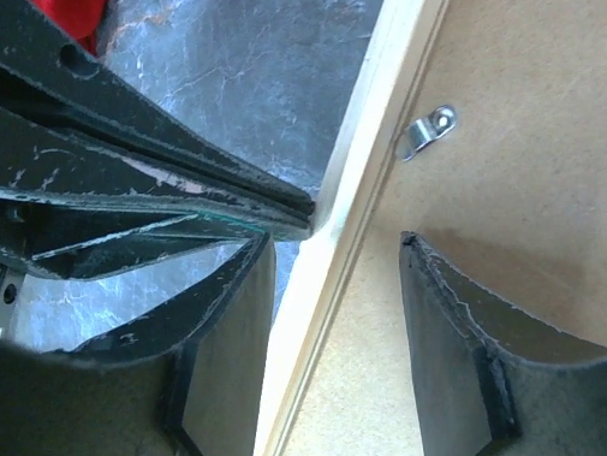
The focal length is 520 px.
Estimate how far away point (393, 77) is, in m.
0.145
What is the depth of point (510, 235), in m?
0.141
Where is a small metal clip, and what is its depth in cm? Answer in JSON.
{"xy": [435, 124], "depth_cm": 15.0}
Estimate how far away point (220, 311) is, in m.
0.089
